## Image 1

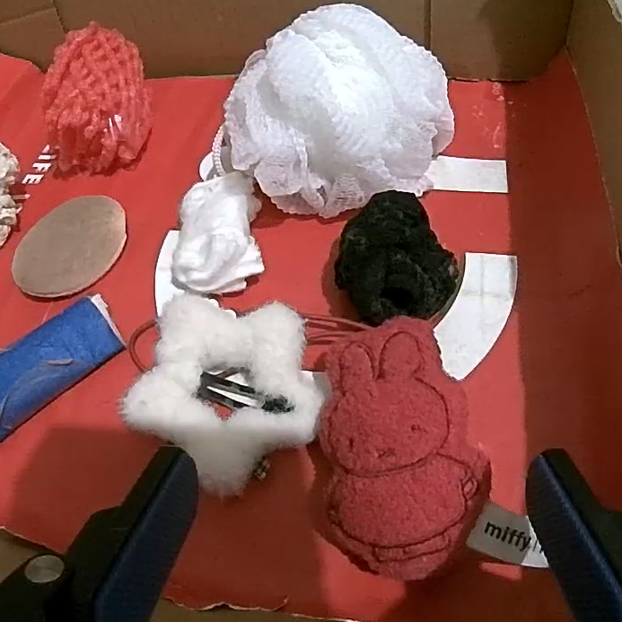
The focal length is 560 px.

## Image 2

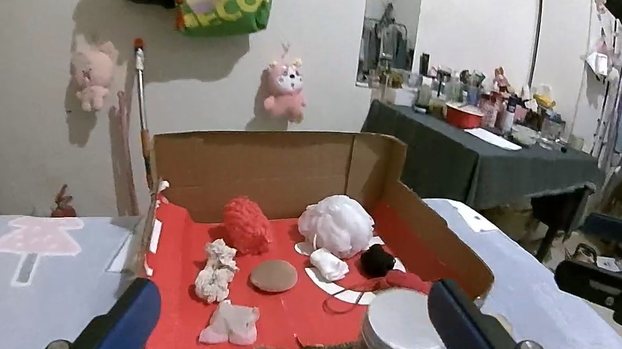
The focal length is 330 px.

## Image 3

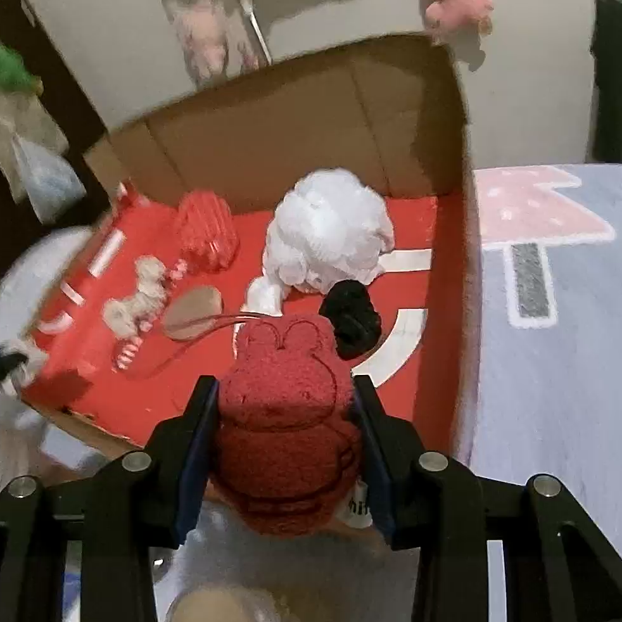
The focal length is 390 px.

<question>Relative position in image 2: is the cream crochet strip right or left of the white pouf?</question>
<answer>left</answer>
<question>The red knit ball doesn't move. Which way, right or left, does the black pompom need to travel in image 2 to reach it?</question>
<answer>left</answer>
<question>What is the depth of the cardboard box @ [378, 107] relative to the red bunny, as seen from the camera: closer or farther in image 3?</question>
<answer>farther</answer>
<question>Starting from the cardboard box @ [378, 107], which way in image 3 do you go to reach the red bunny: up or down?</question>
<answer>down</answer>
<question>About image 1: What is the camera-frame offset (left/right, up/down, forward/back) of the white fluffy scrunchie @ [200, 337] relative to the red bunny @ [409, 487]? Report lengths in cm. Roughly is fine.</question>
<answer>6 left, 3 up, 4 forward</answer>
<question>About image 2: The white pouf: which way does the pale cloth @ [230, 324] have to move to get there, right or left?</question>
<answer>right</answer>
